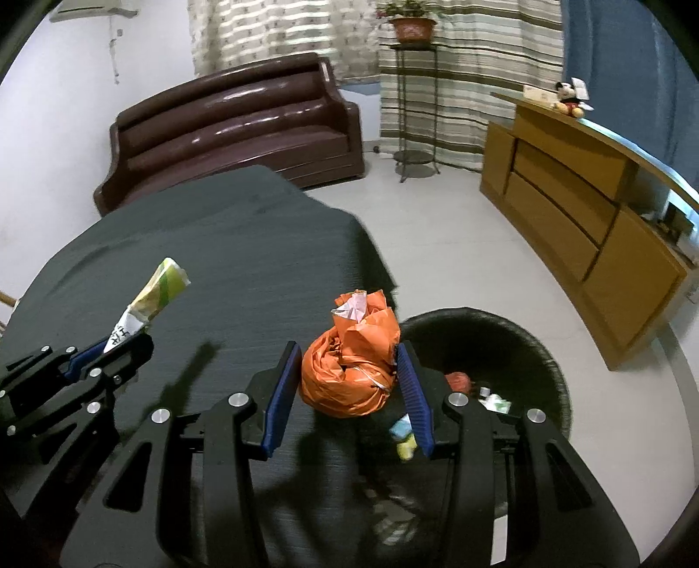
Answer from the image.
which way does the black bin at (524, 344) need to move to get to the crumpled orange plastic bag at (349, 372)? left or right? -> left
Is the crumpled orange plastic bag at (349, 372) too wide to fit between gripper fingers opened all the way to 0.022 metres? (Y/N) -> Y
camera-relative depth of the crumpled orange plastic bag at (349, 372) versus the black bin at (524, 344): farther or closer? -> closer
